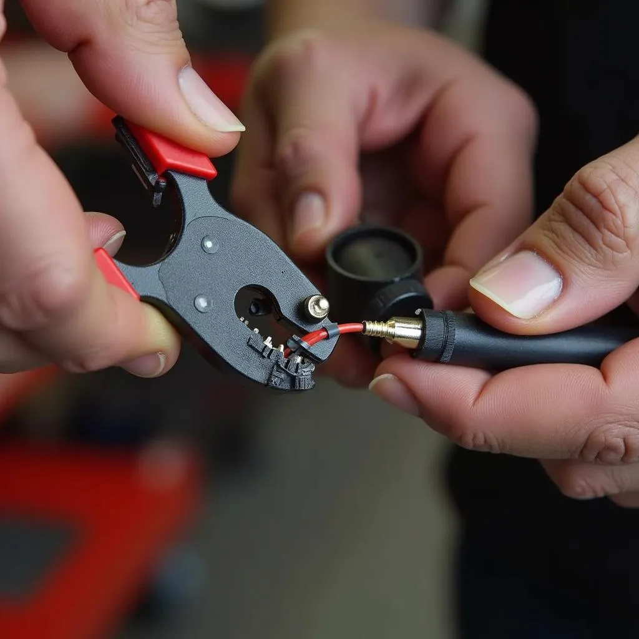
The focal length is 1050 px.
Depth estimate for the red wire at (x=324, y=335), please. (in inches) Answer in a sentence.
The camera is separated from the red wire at (x=324, y=335) by 8.9 in.
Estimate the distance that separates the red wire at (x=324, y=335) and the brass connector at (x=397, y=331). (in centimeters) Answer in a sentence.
The distance separating the red wire at (x=324, y=335) and the brass connector at (x=397, y=331) is roughly 1.6 cm.
